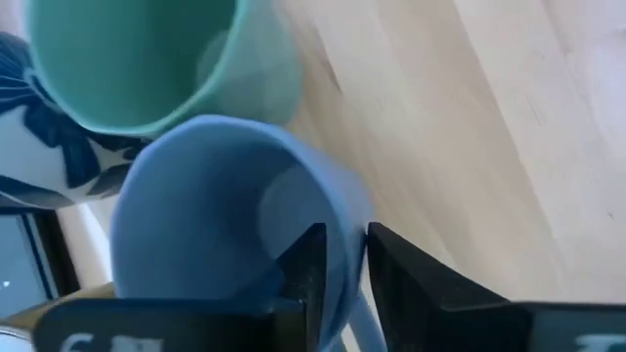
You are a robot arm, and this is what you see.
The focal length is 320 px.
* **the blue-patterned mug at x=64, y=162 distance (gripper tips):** 5 inches
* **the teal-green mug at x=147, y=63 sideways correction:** left by 4 inches
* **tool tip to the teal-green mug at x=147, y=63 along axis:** 3 inches
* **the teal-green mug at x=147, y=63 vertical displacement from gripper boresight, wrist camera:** up by 2 inches
